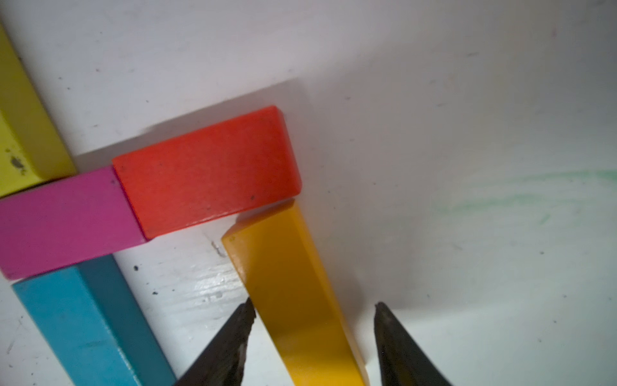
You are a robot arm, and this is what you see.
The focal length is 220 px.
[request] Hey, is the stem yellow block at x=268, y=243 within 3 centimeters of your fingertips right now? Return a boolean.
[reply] False
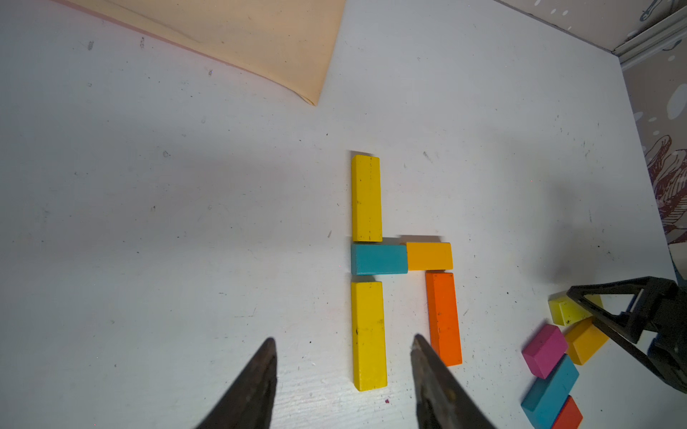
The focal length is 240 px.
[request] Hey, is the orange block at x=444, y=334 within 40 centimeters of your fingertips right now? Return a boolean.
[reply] True
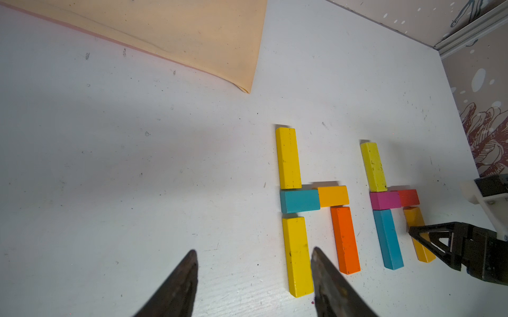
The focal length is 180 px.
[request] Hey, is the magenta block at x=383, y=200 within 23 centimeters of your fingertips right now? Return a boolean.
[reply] False
